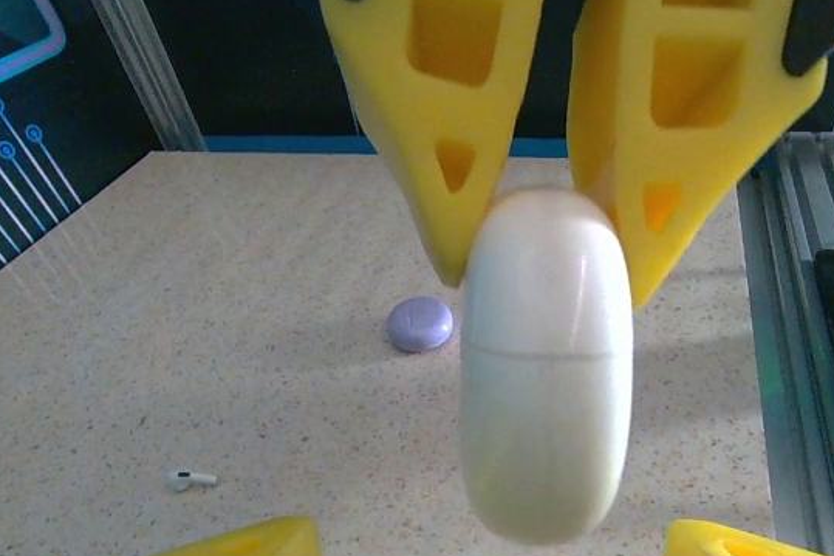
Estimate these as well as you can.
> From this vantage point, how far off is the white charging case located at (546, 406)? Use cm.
Roughly 6.4 cm from the viewpoint.
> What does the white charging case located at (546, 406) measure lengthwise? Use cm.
Roughly 4.3 cm at its longest.
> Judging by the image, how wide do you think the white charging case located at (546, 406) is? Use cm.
1.9 cm
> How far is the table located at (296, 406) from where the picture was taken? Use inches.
Depth: 16.7 in.
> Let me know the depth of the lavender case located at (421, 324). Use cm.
Roughly 44.4 cm.
